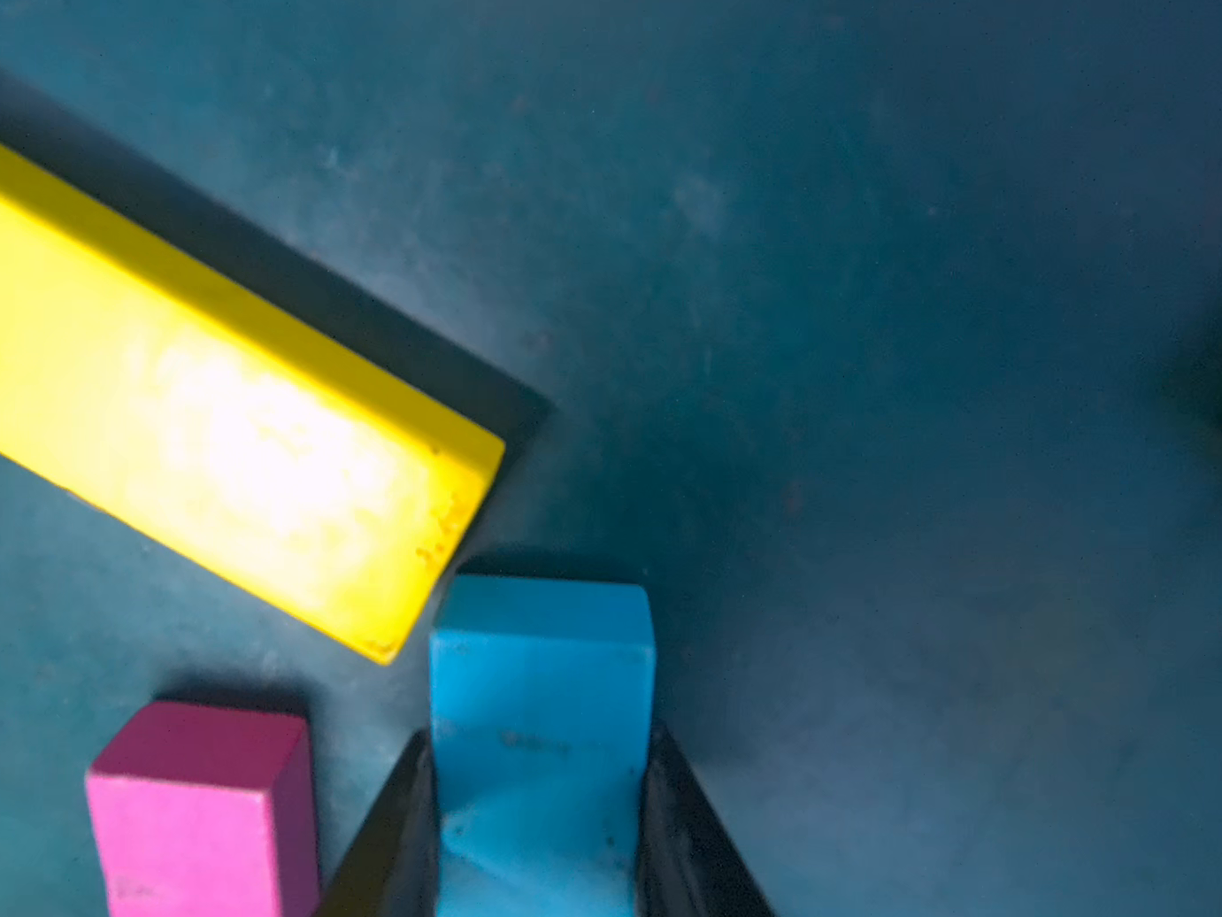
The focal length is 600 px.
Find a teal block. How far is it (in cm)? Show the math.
Pixel: (539, 649)
Endpoints: (438, 785), (640, 785)
Size in pixels = 640 - 438 = 202 px
Physical size: about 2.8 cm
Depth = focal length * physical size / size in pixels = 600 * 2.8 / 202 = 8.3 cm
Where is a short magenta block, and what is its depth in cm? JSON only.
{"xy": [203, 774], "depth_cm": 8.8}
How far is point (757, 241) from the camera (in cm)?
7.6
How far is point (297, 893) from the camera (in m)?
0.098
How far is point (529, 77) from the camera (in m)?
0.073
